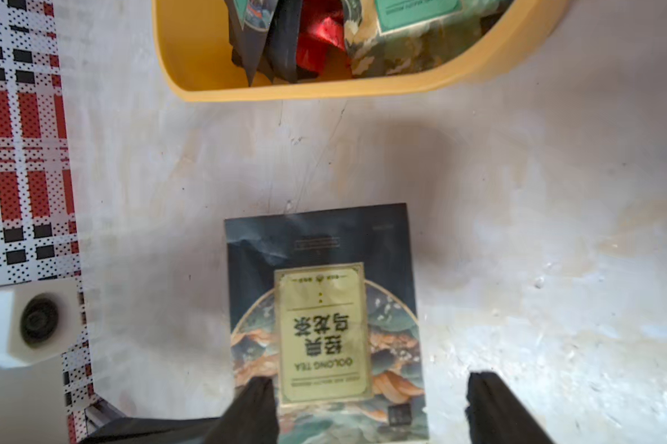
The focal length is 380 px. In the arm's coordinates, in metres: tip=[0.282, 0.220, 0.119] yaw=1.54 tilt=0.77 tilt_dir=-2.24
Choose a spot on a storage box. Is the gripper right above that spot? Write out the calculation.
Storage box: pixel (176, 3)
Spot straight below the gripper: (511, 298)
Offset right in the picture ≈ -0.199 m
Offset up in the picture ≈ 0.160 m
Picture right, in the arm's axes = (cos(yaw), sin(yaw)) = (cos(1.54), sin(1.54)) = (0.031, 1.000)
Picture up, in the arm's axes = (-sin(yaw), cos(yaw)) = (-1.000, 0.031)
Move = offset right * picture right + offset up * picture up = -0.199 * (0.031, 1.000) + 0.160 * (-1.000, 0.031) = (-0.166, -0.194) m
New position = tip + move = (0.282, 0.220) + (-0.166, -0.194) = (0.116, 0.026) m
Length of the move = sqrt((-0.166)^2 + (-0.194)^2) = 0.255 m
Lined up (within 0.02 m)? 0.255 >= 0.02, so no
